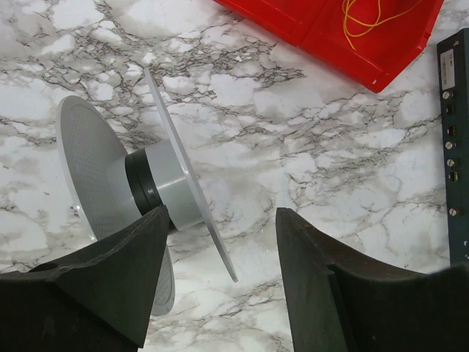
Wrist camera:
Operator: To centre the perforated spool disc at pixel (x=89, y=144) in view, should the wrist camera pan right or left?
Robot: Left
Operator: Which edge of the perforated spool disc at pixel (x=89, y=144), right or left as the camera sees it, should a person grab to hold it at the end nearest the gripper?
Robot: Right
